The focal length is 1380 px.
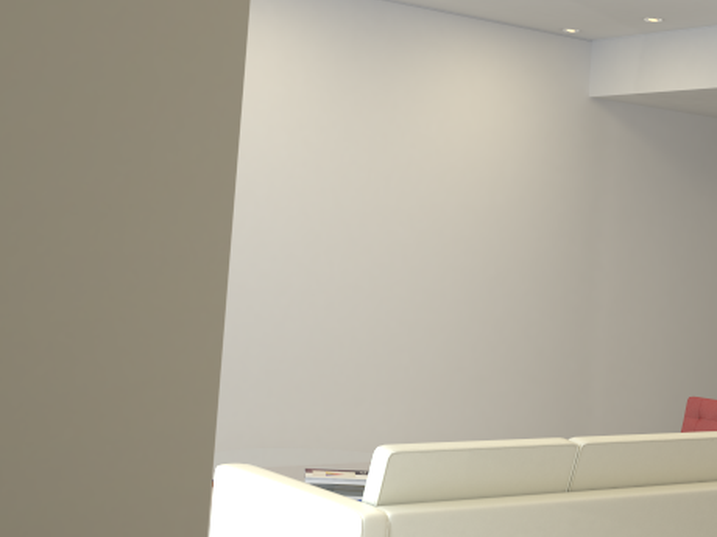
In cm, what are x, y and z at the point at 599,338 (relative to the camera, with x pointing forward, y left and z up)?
(1036, -182, -53)

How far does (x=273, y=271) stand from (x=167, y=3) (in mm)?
6761

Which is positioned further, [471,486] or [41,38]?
[471,486]

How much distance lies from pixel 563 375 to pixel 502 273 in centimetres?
97

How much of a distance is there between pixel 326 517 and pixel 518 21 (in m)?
5.95

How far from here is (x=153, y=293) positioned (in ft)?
7.05

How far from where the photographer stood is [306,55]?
8.91 meters

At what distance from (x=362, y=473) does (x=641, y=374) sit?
14.8ft

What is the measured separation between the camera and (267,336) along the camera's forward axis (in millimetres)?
8878

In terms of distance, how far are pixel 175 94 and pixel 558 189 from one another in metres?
8.13

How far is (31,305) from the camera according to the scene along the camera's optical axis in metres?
2.05

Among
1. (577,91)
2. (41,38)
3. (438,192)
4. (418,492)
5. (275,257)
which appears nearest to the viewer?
(41,38)

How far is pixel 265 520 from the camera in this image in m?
4.68

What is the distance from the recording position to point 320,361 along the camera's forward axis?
909 cm

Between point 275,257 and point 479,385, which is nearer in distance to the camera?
point 275,257

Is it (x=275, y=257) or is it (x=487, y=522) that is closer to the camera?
(x=487, y=522)

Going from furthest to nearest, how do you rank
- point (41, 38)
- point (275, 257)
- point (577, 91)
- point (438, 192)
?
point (577, 91), point (438, 192), point (275, 257), point (41, 38)

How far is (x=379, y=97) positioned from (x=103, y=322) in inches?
285

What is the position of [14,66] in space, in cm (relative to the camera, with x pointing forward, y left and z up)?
(202, 48, 29)

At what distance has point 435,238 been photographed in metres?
9.51

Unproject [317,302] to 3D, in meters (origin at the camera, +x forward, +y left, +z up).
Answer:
(9.05, 0.26, -0.22)

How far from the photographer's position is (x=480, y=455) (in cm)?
448

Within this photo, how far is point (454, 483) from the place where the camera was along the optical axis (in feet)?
14.6
